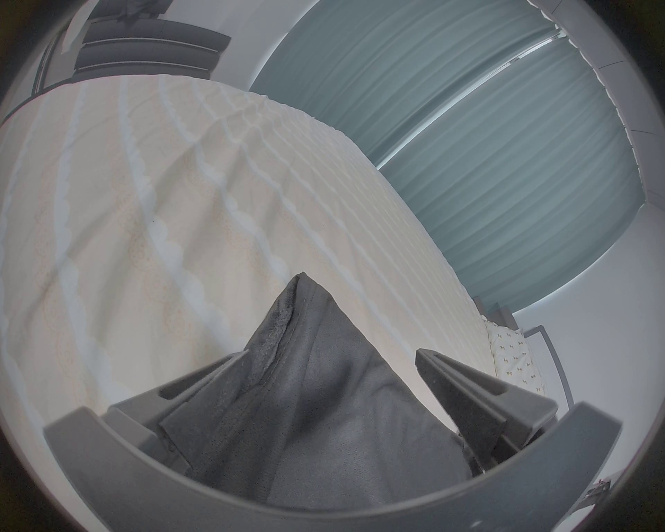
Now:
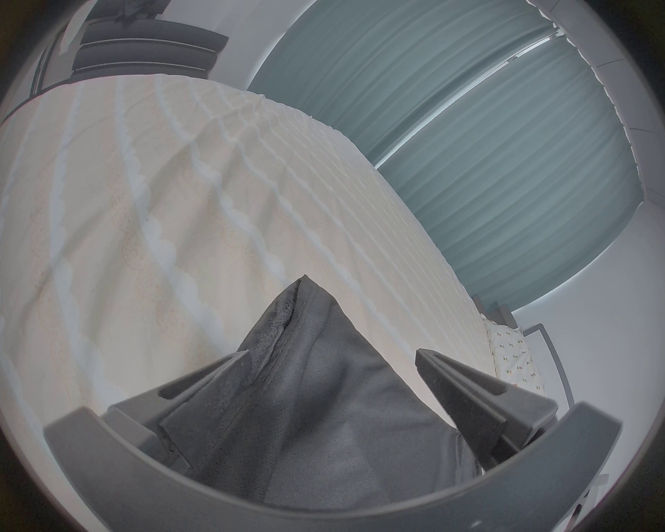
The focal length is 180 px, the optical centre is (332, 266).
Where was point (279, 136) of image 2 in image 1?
[282, 138]
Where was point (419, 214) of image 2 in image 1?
[420, 215]
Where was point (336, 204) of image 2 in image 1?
[339, 206]
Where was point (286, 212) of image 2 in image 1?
[290, 214]
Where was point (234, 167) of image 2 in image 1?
[239, 169]
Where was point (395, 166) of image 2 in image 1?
[396, 167]
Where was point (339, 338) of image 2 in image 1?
[342, 338]
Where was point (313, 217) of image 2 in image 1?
[316, 219]
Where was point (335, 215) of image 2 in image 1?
[338, 217]
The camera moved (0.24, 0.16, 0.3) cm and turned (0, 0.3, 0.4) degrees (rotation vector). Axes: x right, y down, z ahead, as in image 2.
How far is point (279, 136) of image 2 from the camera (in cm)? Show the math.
Same point in image 1: (282, 138)
Lens distortion: too large to triangulate
Estimated depth: about 31.9 cm
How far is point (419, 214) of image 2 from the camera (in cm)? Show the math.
Same point in image 1: (420, 215)
Lens distortion: too large to triangulate
Estimated depth: about 127.6 cm
